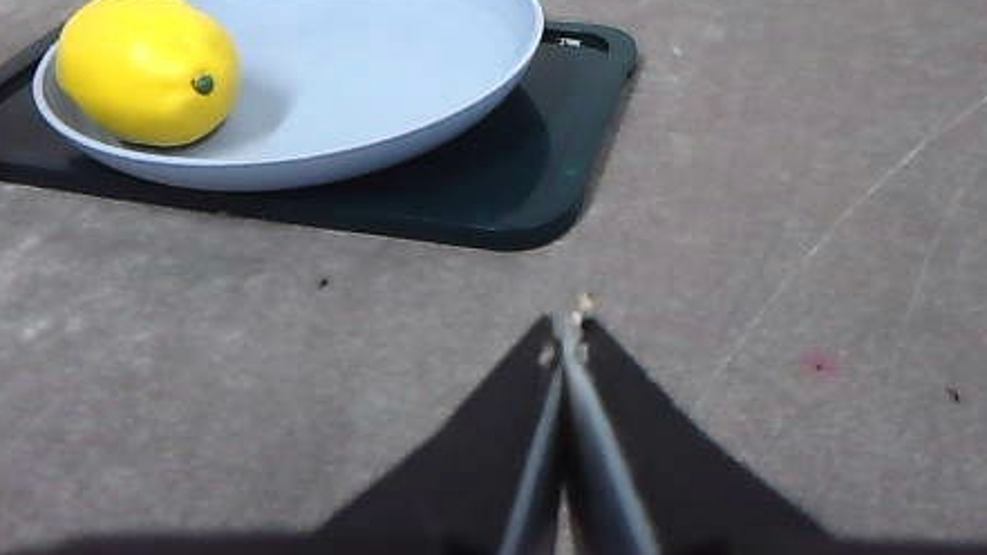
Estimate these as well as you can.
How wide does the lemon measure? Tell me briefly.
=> Measured across, the lemon comes to 6.4 cm.
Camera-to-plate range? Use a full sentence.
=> From where the picture was taken, the plate is about 45.1 cm away.
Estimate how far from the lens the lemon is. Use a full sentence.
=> The image puts the lemon at a depth of 35.3 cm.
